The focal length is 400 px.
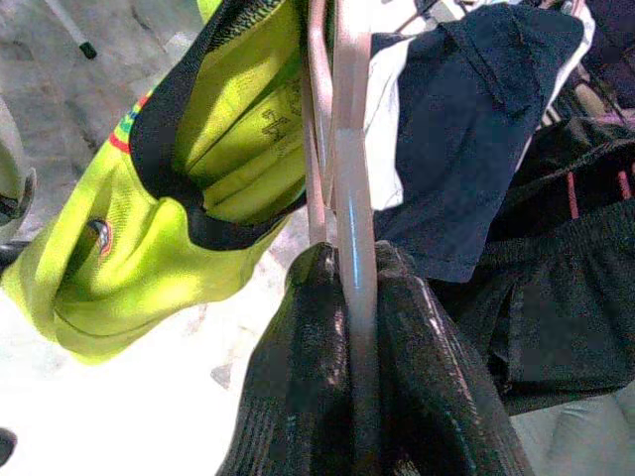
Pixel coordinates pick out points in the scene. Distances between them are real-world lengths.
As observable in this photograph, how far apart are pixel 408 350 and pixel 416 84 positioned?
1.306 feet

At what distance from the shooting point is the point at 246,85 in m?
0.137

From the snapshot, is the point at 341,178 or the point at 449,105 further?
the point at 449,105

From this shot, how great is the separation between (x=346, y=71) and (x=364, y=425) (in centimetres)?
6.2

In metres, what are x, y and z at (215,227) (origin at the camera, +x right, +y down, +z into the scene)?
(-0.042, -0.001, 0.169)

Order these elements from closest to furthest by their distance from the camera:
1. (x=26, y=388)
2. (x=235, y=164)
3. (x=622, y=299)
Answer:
(x=235, y=164) → (x=622, y=299) → (x=26, y=388)

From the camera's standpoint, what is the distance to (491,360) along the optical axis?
37.6 centimetres

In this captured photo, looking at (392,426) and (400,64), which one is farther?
(400,64)

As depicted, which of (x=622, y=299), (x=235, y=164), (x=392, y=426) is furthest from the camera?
(x=622, y=299)

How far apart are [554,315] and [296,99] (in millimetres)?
326

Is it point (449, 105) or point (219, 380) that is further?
point (219, 380)

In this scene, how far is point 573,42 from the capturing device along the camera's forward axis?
33.4 centimetres

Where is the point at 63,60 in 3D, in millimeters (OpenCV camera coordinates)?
(-547, -371, 876)

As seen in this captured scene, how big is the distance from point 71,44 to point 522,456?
1.109 metres

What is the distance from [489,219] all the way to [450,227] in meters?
0.038

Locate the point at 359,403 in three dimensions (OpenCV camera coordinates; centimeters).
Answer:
(0.7, 2.8, 6.5)

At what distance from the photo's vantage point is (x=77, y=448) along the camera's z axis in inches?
25.55

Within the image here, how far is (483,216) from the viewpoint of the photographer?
354mm

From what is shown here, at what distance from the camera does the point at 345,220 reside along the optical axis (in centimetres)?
7.5

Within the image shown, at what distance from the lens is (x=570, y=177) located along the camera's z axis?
426 millimetres

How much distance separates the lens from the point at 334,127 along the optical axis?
0.079m

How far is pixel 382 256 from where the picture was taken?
0.079 meters

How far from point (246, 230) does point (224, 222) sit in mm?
11
